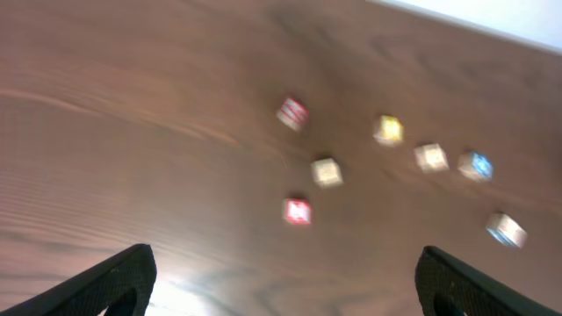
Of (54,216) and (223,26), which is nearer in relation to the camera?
(54,216)

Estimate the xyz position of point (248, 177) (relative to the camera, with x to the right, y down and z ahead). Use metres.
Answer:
(-0.055, 0.030, 0.450)

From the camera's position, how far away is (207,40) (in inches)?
19.11

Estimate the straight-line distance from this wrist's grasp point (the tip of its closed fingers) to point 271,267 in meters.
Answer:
0.359

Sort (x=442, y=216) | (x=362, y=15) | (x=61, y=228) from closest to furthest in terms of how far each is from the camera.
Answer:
(x=61, y=228), (x=442, y=216), (x=362, y=15)

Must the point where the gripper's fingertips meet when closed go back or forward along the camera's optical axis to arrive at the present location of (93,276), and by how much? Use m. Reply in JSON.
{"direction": "back", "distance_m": 0.026}

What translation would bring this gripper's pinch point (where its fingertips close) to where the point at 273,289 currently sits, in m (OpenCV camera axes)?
(-0.013, 0.161, 0.329)

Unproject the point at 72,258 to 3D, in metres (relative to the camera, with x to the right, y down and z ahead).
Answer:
(-0.293, 0.139, 0.392)

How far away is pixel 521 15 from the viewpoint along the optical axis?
56.3 centimetres

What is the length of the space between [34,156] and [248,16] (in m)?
0.403

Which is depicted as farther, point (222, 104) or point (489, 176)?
point (489, 176)

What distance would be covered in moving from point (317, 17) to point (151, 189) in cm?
41.5

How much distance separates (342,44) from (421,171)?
10.59 inches

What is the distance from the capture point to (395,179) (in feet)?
1.600

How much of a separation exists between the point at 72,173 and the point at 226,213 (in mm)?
231

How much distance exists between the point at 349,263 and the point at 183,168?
0.980 feet

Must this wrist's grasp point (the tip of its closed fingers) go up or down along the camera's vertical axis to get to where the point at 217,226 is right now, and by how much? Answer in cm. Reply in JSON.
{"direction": "down", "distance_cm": 6.9}

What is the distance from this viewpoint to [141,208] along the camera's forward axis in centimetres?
41.8

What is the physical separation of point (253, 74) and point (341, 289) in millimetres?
376

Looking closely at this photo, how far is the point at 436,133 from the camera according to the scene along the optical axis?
0.518 meters

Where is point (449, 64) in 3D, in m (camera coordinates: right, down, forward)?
(0.324, -0.183, 0.552)

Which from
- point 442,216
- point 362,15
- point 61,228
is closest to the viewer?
point 61,228

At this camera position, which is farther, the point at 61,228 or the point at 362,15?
the point at 362,15

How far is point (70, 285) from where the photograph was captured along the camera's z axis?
0.212 ft

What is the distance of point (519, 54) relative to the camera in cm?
58.4

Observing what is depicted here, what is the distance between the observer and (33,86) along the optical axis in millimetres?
429

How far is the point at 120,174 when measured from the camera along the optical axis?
0.423m
